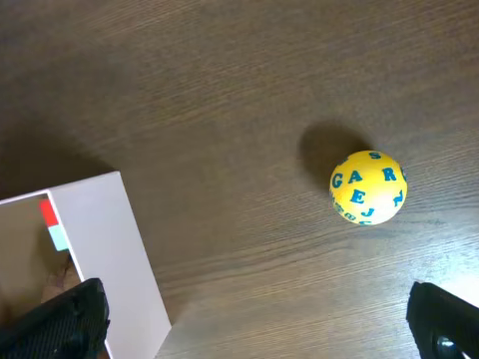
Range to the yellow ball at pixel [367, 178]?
The camera is 26cm from the yellow ball at pixel [367, 178].

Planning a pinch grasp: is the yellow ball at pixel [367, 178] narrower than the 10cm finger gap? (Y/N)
Y

